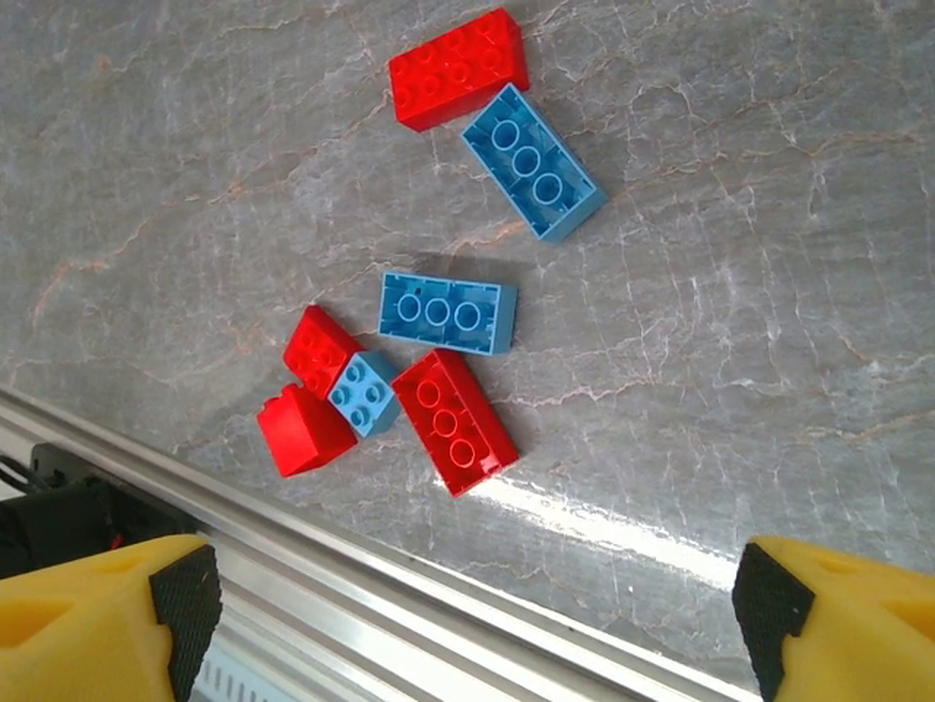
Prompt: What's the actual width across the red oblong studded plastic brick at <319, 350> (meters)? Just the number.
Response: 0.035

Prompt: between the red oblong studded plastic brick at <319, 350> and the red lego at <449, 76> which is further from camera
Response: red oblong studded plastic brick

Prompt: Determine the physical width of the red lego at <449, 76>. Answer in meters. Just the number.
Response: 0.035

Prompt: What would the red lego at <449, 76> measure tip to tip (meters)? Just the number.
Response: 0.065

